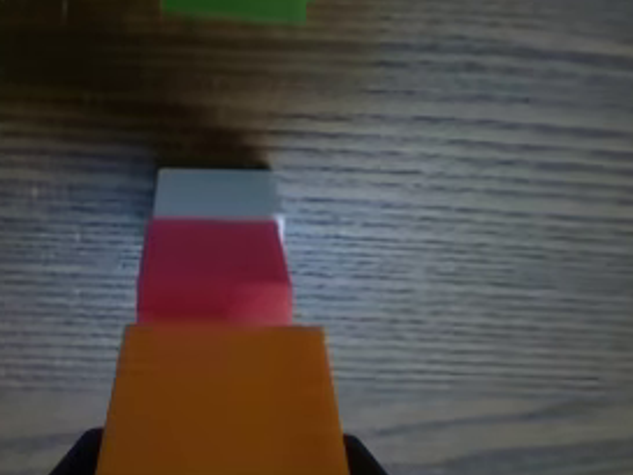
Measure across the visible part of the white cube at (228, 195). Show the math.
Real size ≈ 2.7 cm
Opposite edges: (159, 184), (280, 204)
Size in the image = sqrt((280 - 159)^2 + (204 - 184)^2) = 123 px
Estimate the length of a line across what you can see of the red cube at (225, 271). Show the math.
Real size ≈ 2.5 cm
Opposite edges: (142, 270), (288, 273)
Size in the image = sqrt((288 - 142)^2 + (273 - 270)^2) = 146 px
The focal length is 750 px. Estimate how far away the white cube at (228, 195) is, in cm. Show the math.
Distance = focal length * real size / size in the image = 750 * 2.7 / 123 = 16.5 cm
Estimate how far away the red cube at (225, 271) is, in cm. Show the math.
Distance = focal length * real size / size in the image = 750 * 2.5 / 146 = 12.8 cm
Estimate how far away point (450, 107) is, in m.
0.167
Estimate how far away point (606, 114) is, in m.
0.169
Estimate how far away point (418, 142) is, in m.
0.170
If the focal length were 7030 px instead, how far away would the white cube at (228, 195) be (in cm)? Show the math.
Distance = focal length * real size / size in the image = 7030 * 2.7 / 123 = 154.3 cm
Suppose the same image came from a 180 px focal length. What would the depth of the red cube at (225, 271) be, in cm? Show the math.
Distance = focal length * real size / size in the image = 180 * 2.5 / 146 = 3.1 cm
